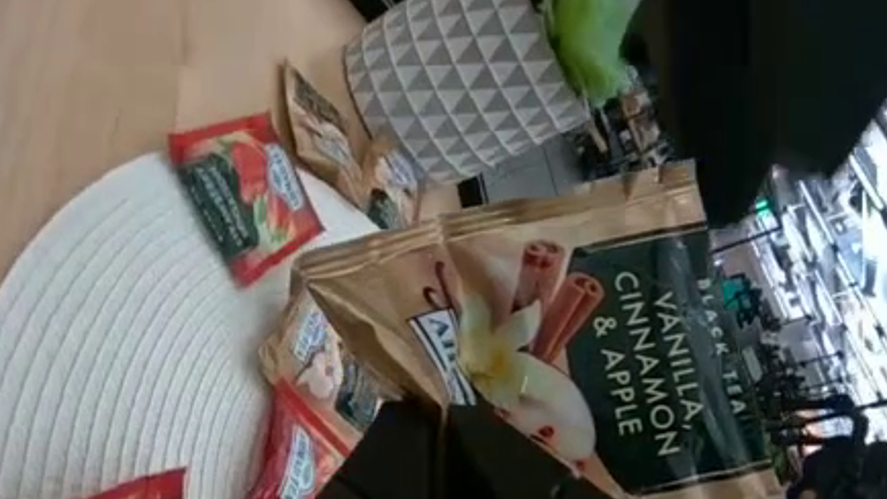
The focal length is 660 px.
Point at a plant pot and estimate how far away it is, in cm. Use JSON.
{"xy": [460, 88], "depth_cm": 40.8}
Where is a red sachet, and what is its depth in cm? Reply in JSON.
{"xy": [307, 452], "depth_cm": 25.0}
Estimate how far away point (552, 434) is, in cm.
10.9
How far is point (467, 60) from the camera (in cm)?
40.0
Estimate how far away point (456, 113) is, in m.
0.416
